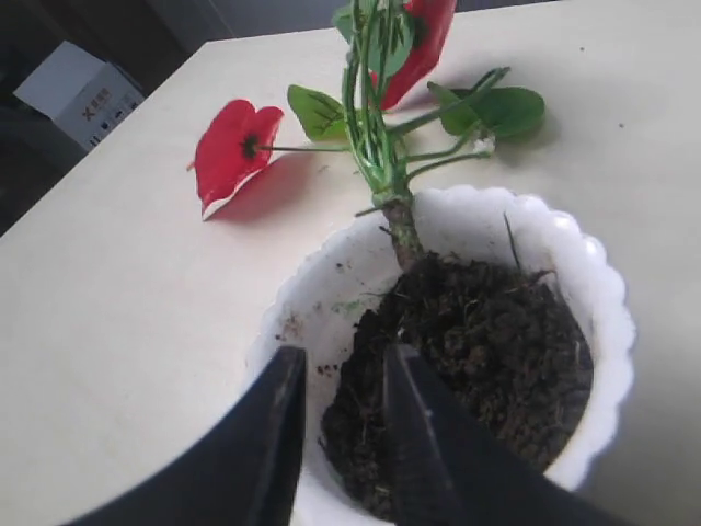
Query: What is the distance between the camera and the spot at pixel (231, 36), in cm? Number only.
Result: 145.9
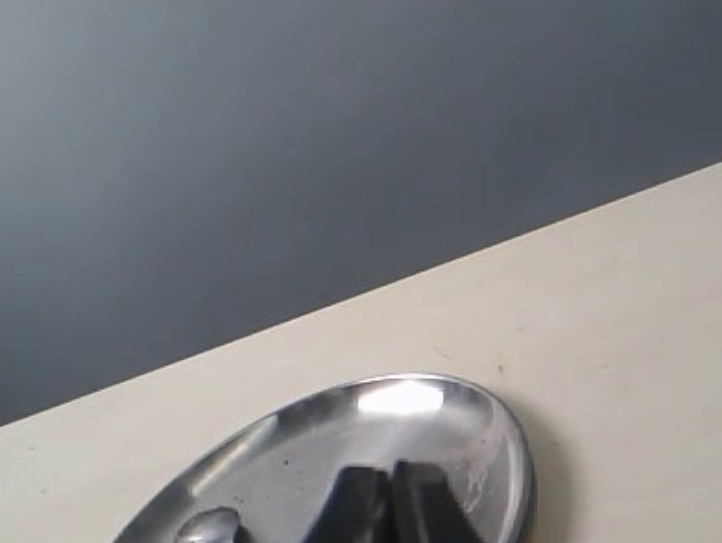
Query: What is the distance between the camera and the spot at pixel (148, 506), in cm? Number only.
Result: 54.8
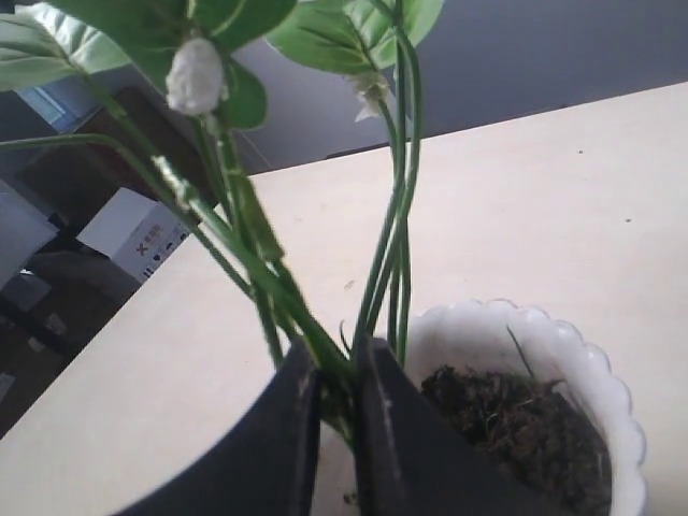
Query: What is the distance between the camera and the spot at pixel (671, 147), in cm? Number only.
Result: 31.3
